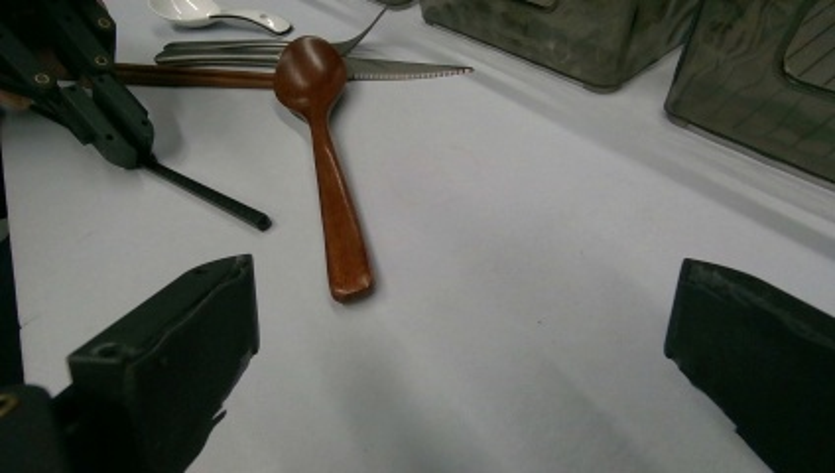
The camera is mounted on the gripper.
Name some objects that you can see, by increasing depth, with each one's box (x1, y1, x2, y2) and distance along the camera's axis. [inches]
1. gray transparent plastic container: [666, 0, 835, 183]; 6.0 in
2. gray transparent plastic container: [419, 0, 697, 93]; 7.6 in
3. brown wooden spoon: [274, 35, 374, 302]; 8.7 in
4. serrated metal knife: [156, 49, 473, 81]; 10.0 in
5. serrated metal knife: [114, 57, 473, 89]; 10.0 in
6. wooden chopstick: [114, 63, 274, 89]; 11.5 in
7. metal fork: [158, 8, 388, 59]; 11.6 in

